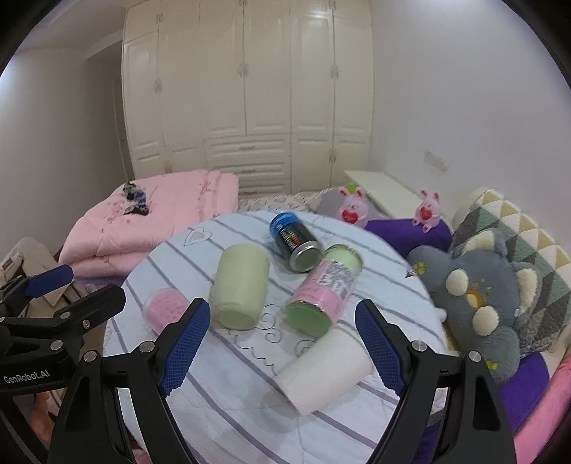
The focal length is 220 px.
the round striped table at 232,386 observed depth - 212 mm
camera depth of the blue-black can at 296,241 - 353 mm
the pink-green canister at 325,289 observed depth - 257 mm
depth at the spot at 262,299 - 280 mm
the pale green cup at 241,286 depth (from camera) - 272 mm
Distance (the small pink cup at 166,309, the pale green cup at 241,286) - 102 mm
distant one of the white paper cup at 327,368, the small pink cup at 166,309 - the small pink cup
